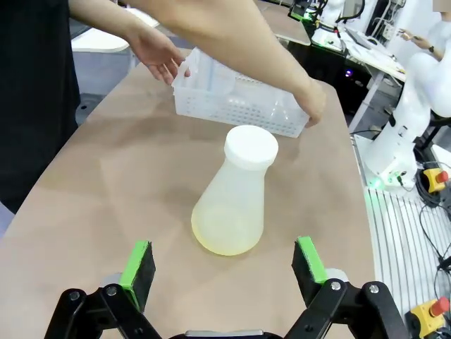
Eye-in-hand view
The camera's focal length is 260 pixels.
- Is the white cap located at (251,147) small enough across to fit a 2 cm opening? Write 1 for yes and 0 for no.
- 0
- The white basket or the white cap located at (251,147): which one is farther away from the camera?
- That's the white basket.
